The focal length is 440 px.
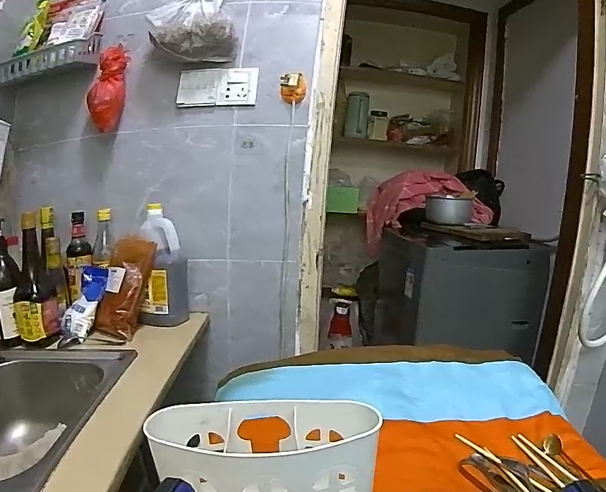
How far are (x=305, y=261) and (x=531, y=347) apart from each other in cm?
99.8

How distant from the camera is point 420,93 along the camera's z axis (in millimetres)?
2240

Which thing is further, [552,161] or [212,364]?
[552,161]

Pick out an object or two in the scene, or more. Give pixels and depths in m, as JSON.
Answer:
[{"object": "caddy", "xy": [262, 479], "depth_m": 0.281}, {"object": "counter", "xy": [118, 433], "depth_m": 0.487}, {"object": "sink", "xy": [12, 423], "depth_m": 0.676}]

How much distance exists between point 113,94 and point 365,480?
87.5 cm

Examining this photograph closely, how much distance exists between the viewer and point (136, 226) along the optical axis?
94.5 cm

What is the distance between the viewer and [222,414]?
1.136 ft

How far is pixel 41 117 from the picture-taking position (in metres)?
0.901

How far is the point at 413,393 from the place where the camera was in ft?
1.938

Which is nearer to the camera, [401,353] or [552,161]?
[401,353]

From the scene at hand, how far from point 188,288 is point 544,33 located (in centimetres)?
168.6

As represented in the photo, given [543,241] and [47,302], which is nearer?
[47,302]

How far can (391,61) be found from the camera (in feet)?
7.205

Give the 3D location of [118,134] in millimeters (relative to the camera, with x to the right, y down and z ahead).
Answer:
(-422, -273, 915)

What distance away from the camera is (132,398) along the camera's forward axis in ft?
1.904

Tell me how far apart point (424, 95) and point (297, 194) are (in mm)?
1617

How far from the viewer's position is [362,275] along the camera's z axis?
1.991 meters

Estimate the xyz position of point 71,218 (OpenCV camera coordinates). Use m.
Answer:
(-0.523, -0.092, 0.891)
